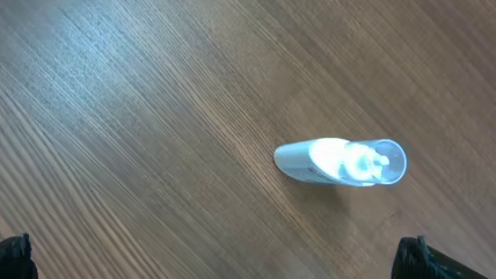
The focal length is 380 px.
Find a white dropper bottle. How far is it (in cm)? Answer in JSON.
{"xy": [321, 161], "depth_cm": 28.4}
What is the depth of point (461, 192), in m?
0.410
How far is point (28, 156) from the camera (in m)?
0.333
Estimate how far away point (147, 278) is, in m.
0.340
